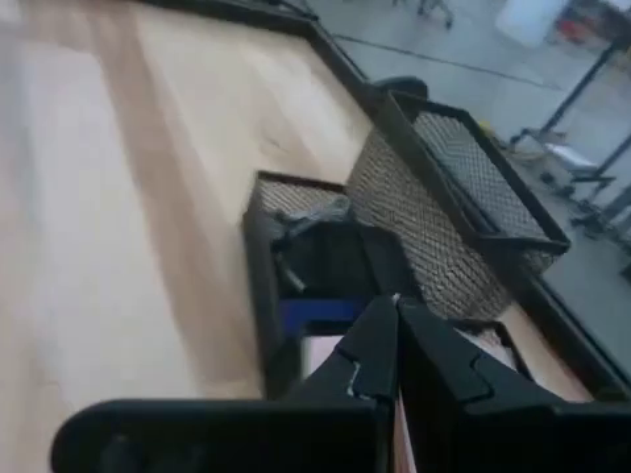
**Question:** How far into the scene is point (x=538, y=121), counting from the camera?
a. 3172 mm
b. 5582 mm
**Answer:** a

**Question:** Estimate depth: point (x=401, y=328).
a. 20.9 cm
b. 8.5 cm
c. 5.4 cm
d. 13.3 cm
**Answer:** b

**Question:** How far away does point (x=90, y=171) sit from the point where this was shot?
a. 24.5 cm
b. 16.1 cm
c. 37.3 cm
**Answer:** a

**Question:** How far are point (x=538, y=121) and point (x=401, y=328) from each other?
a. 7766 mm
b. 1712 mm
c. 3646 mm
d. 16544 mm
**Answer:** c

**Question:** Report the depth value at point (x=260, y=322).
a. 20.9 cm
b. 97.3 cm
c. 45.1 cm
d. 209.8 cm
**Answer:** a

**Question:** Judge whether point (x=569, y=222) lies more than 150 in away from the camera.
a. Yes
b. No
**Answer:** b

